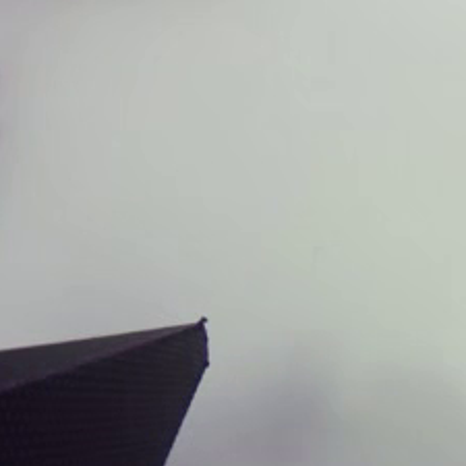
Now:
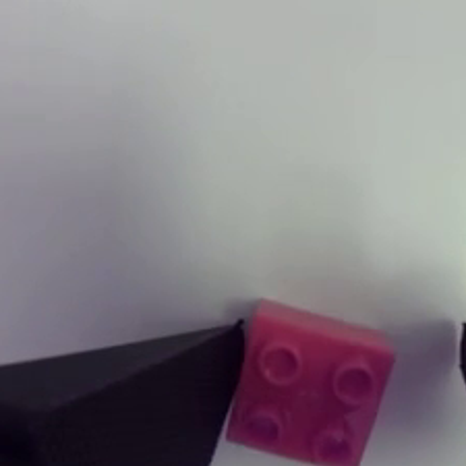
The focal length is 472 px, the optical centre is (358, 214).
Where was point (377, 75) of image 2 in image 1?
out of view
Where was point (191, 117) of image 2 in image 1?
[402, 96]
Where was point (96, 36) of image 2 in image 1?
[359, 60]
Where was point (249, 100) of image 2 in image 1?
[427, 93]
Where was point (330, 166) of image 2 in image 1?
[458, 121]
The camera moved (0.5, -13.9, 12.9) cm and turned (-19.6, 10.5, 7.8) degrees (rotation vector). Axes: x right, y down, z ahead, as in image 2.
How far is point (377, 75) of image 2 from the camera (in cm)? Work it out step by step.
In image 1: out of view, so can't triangulate
Estimated depth ~ 11.8 cm
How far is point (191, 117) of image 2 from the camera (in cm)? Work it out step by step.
In image 1: (402, 96)
Lens distortion: too large to triangulate
Estimated depth ~ 11.4 cm
